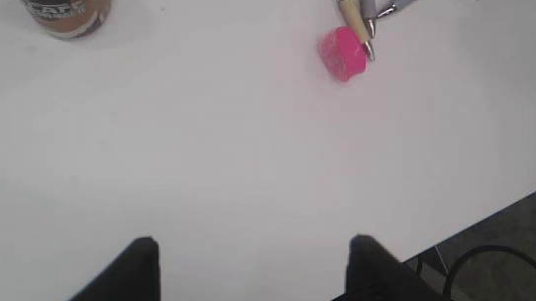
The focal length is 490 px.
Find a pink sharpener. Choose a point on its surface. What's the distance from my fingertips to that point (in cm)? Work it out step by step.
Where the fingertips would meet: at (255, 271), depth ≈ 12.0 cm
Pink sharpener: at (340, 50), depth ≈ 35.8 cm
Forward = object depth - fingertip depth = 35.8 - 12.0 = 23.8 cm
Right of the fingertips ≈ 6.7 cm
Down from the fingertips ≈ -10.0 cm
Straight-line distance = √(forward² + right² + down²) = √(23.8² + 6.7² + (-10.0)²) = 26.7 cm
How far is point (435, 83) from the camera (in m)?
0.403
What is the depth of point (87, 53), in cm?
36.0
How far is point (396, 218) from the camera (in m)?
0.388
